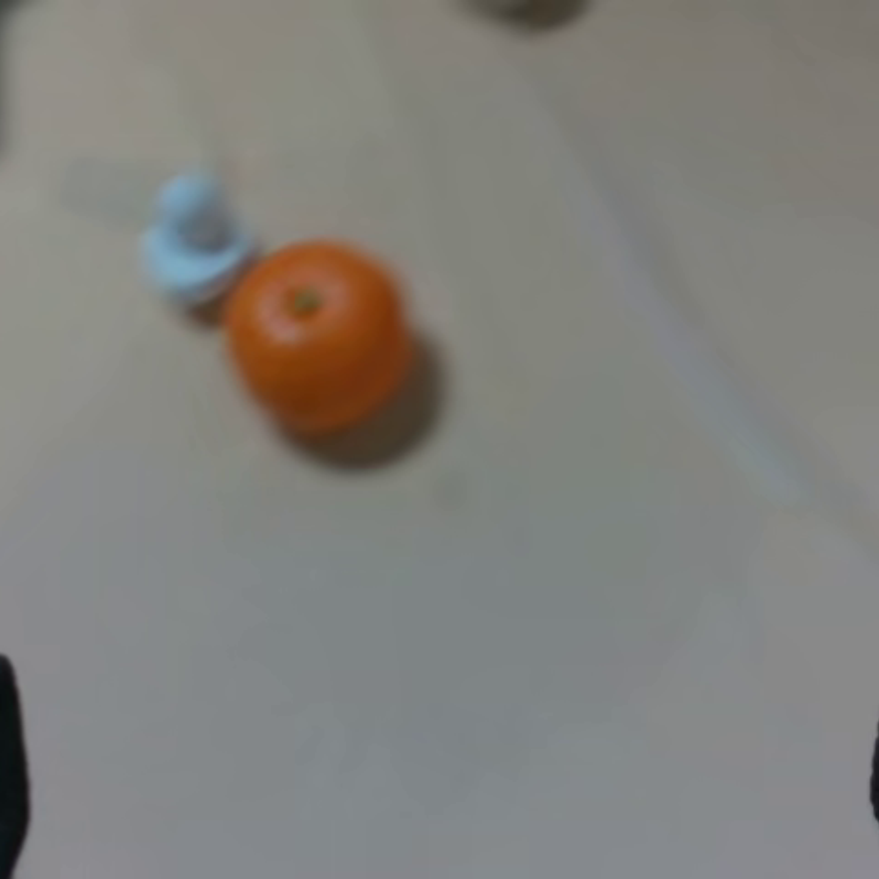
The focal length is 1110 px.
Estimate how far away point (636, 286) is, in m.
0.49
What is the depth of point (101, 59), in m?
0.55
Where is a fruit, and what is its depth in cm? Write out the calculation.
Location: (321, 339)
Edges: (278, 253), (366, 416)
Size in the image = √((366 − 278)² + (416 − 253)²) = 185 px
Actual size ≈ 7.3 cm
Depth = focal length × actual size ÷ size in the image = 1110 × 7.3 ÷ 185 = 43.8 cm
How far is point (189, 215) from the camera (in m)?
0.47
